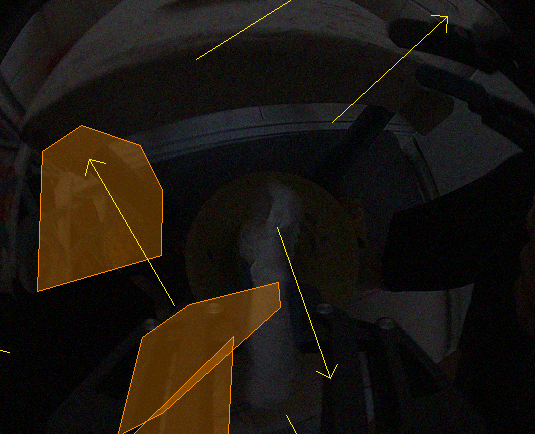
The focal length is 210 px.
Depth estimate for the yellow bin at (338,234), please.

The camera is 0.286 m from the yellow bin at (338,234).

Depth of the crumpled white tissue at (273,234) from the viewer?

Looks like 0.120 m.

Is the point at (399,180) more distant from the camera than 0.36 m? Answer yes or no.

yes

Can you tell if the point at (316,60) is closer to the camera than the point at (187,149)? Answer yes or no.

yes

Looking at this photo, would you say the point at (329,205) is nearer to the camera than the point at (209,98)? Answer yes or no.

no

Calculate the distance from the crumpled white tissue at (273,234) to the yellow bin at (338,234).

Somewhere around 0.195 m.

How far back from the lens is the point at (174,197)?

0.505 m.

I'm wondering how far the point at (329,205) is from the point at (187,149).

Roughly 0.454 m.

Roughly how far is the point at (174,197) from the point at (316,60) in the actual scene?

Approximately 0.477 m.

